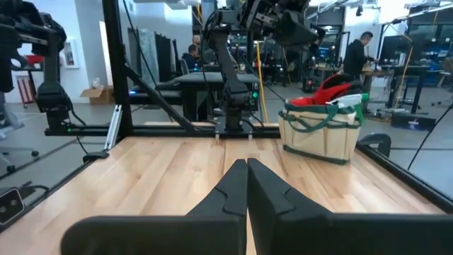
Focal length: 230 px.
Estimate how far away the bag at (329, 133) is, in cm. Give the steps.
Real size ≈ 19.3 cm
Opposite edges: (280, 127), (358, 137)
Size in the image = √((358 - 280)² + (137 - 127)²) = 79 px
Distance from the camera = focal length × real size / size in the image = 230 × 19.3 / 79 = 56.2 cm
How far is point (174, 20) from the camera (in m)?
5.488
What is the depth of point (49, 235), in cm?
33.9
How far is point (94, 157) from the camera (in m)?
0.600
